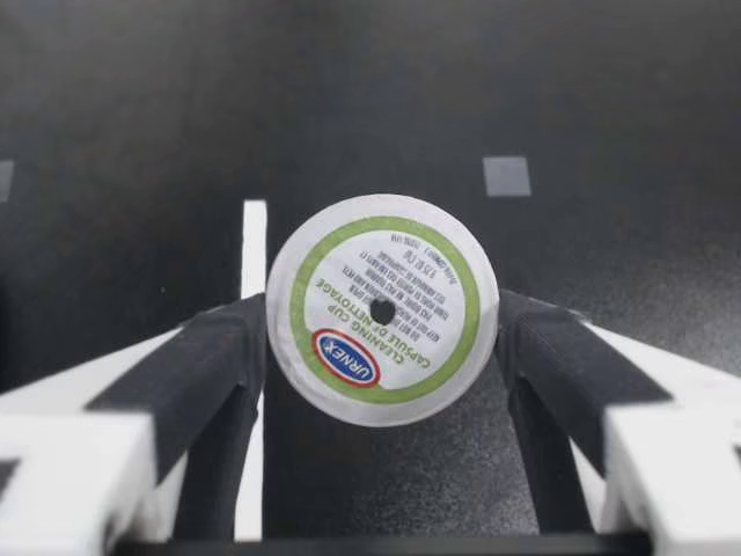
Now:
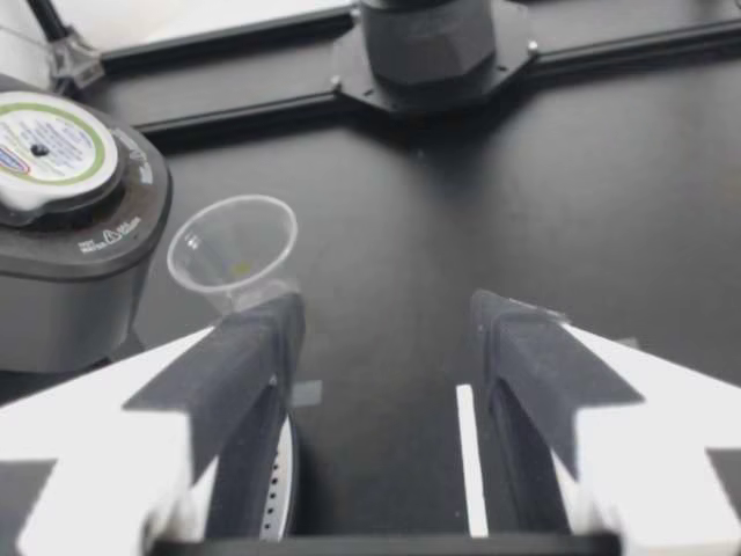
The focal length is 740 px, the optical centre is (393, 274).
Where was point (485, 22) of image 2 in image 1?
out of view
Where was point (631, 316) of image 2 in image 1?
[537, 143]
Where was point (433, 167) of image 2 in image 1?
out of view
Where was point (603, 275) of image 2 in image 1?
[505, 68]
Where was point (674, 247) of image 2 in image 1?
[613, 39]
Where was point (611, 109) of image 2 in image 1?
out of view
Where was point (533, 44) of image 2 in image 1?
out of view
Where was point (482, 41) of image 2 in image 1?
out of view
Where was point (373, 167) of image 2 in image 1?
out of view
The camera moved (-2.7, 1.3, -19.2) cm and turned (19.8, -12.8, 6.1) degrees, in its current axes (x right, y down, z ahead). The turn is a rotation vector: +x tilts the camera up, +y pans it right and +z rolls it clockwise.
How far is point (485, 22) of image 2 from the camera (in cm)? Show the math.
In image 1: out of view, so can't triangulate
Depth by eye ≈ 67.1 cm
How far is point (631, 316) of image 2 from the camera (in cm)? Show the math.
In image 1: (537, 143)
Lens distortion: small
With the camera's turn undone = (537, 143) rotated by (-19.8, 12.8, -6.1) degrees = (718, 377)
Disparity in x = 718 - 631 = 87 px
Pixels from centre = 718 - 393 = 325 px
Depth = (focal length · move right - pixels from centre · move ahead) / disparity = (740 · (-2.7) - 325 · (-19.2)) / 87 = (-1998 - (-6240)) / 87 = 4242 / 87 = 48.8 cm
